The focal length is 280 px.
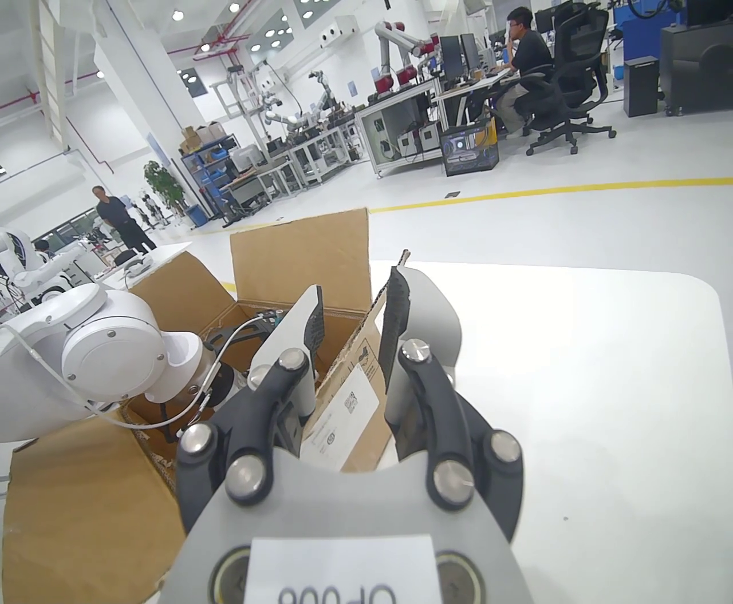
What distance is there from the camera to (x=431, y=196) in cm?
255.5

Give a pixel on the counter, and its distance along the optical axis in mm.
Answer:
(574, 373), 327 mm

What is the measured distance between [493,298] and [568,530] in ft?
1.07

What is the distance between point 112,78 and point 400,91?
15.074 feet

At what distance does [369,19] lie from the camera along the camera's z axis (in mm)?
4966

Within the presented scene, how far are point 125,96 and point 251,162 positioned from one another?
212.6cm

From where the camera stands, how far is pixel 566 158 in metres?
2.12

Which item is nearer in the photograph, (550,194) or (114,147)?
(550,194)

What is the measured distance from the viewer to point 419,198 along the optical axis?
2631mm

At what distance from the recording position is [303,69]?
19.089 feet

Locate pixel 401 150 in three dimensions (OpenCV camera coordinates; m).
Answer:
(0.566, -1.782, 3.339)

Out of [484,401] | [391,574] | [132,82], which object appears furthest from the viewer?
[132,82]

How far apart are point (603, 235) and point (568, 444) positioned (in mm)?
1564

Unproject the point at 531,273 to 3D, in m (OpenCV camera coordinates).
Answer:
(0.317, -0.038, 0.483)

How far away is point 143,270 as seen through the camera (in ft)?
5.75

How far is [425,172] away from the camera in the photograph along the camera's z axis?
3.15 metres

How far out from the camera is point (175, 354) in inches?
11.14

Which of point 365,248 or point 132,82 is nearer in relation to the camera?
point 365,248
